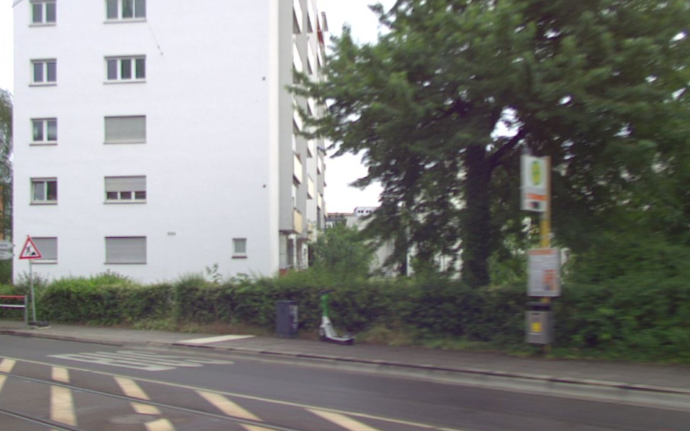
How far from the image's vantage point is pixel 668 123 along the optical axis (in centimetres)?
1341

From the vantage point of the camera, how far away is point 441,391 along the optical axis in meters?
10.1

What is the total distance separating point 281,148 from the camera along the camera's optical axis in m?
34.2

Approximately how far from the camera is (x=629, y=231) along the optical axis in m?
15.9

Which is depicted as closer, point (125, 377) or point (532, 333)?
point (125, 377)

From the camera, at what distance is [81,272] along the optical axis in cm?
3077

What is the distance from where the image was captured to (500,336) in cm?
1346

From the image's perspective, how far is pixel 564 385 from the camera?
9691 mm

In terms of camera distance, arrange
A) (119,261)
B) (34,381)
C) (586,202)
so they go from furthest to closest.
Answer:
(119,261) > (586,202) > (34,381)

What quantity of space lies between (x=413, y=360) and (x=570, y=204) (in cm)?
511

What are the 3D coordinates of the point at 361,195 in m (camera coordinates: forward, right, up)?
(18.63, 0.42, 0.52)

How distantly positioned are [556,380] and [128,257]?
977 inches

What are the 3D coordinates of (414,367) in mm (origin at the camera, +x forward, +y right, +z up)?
(11253, 1145, -2465)

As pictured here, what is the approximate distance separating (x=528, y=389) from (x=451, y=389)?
1091 millimetres

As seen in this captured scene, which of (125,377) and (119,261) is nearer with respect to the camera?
(125,377)

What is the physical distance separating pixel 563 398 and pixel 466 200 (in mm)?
7012

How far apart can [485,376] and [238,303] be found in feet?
30.3

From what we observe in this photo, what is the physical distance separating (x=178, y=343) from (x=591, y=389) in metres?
10.5

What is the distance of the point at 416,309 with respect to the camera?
564 inches

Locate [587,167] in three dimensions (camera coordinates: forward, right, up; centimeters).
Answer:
(1613, 547, 101)

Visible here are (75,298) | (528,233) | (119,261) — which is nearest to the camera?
(528,233)

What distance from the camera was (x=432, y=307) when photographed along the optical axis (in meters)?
14.2
